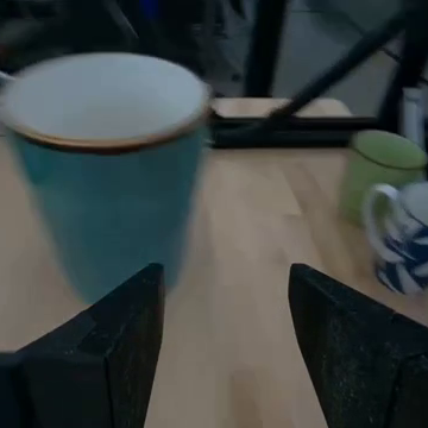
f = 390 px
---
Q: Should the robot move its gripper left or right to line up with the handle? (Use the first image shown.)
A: right
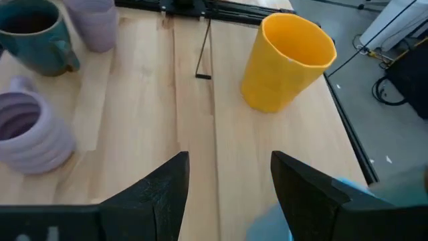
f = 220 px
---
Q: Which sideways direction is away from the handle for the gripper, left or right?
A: right
